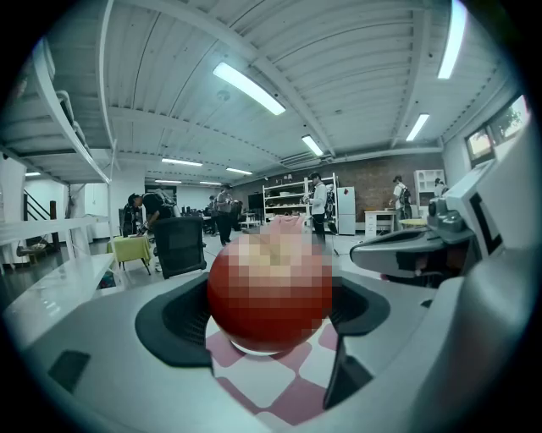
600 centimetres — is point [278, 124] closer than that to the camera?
yes
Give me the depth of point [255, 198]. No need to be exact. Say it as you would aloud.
six hundred three centimetres
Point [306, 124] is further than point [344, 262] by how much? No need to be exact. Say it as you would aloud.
fifty-two centimetres
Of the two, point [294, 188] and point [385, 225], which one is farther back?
point [294, 188]
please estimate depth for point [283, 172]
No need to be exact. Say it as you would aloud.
five hundred thirty-nine centimetres
